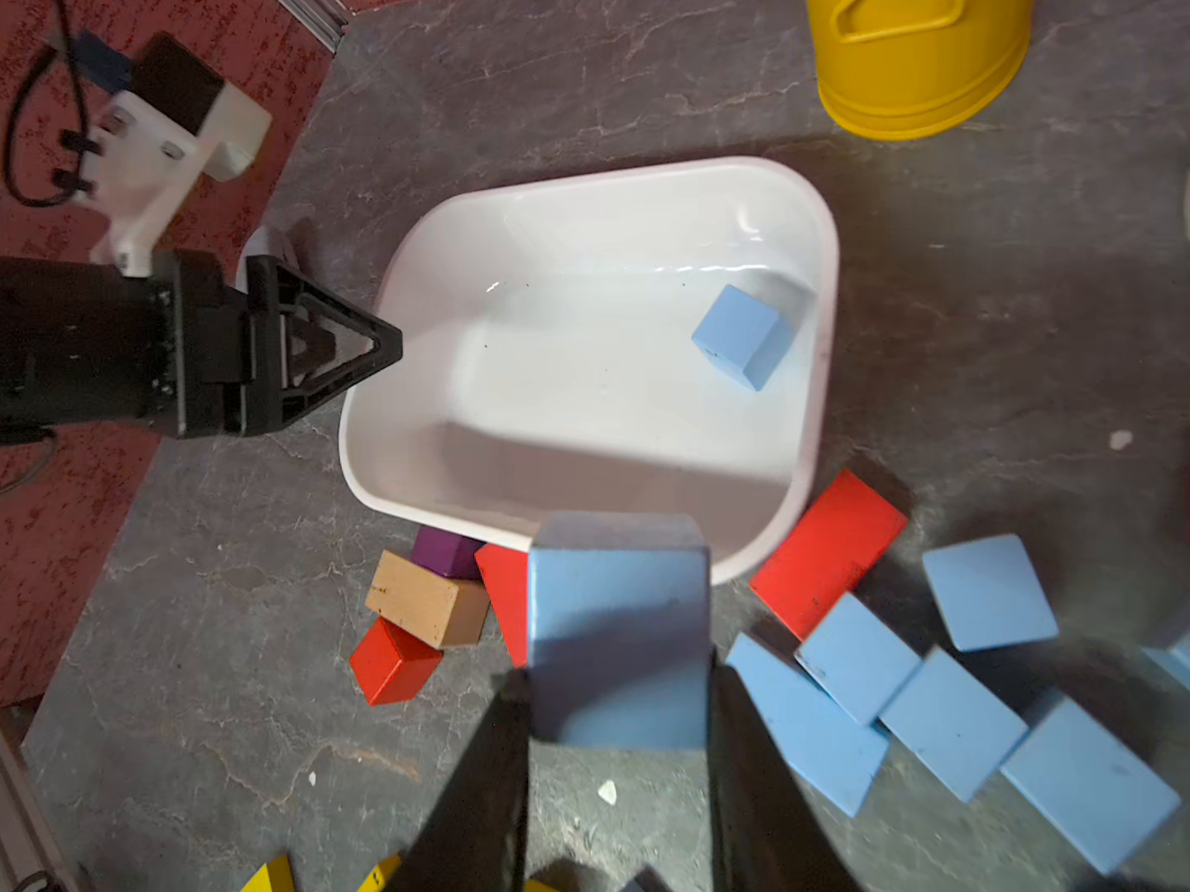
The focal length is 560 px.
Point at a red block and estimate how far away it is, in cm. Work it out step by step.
Pixel: (848, 525)
Endpoints: (775, 613), (877, 494)
Span in pixels = sqrt((877 - 775)^2 + (613 - 494)^2) = 157 px
Actual span: about 5.9 cm
Depth = focal length * actual span / span in pixels = 560 * 5.9 / 157 = 21.0 cm
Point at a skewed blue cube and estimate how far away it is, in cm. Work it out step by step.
Pixel: (744, 335)
Endpoints: (708, 312), (780, 360)
Span in pixels = sqrt((780 - 708)^2 + (360 - 312)^2) = 87 px
Actual span: about 3.9 cm
Depth = focal length * actual span / span in pixels = 560 * 3.9 / 87 = 25.1 cm
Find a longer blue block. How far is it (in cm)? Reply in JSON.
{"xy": [832, 749], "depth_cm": 20.0}
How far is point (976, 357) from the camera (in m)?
0.229
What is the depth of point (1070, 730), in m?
0.163
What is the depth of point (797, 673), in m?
0.212
